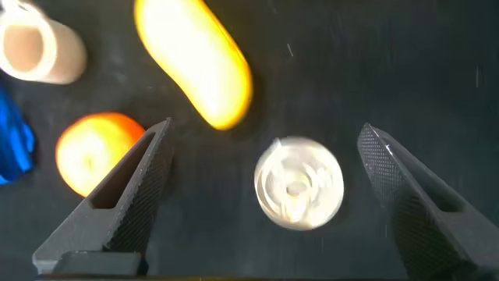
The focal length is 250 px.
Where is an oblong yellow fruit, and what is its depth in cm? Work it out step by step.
Location: (191, 46)
Opposite edges: (169, 75), (225, 31)
Span in pixels = sqrt((225 - 169)^2 + (75 - 31)^2) = 71 px
True span: about 5.3 cm
Depth = focal length * true span / span in pixels = 250 * 5.3 / 71 = 18.7 cm
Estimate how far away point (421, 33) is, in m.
0.195
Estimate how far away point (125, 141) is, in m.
0.201
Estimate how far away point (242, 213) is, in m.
0.238
